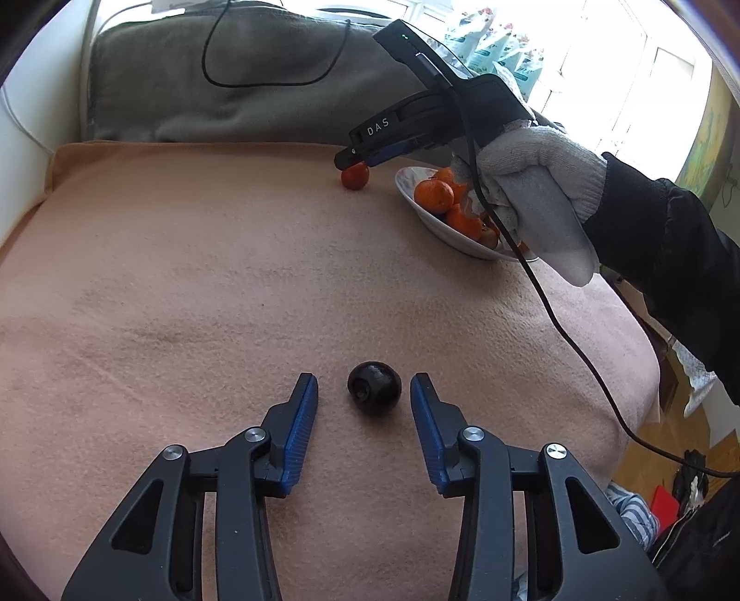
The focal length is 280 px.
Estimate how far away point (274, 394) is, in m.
0.121
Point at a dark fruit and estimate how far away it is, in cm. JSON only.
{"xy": [373, 384], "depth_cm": 11.9}
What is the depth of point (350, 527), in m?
0.087
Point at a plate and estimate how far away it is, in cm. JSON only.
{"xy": [410, 176], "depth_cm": 29.6}
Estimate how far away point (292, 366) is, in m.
0.133
